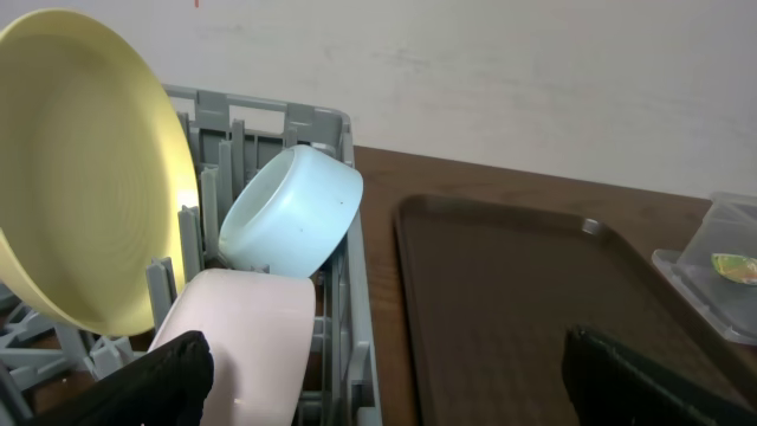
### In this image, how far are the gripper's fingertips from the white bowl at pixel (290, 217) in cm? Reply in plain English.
Something like 15.5cm.

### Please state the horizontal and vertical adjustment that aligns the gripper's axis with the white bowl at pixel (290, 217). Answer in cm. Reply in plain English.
It's 5.6cm to the left and 3.4cm down.

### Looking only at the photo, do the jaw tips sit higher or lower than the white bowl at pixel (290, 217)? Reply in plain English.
In the photo, the jaw tips appear lower than the white bowl at pixel (290, 217).

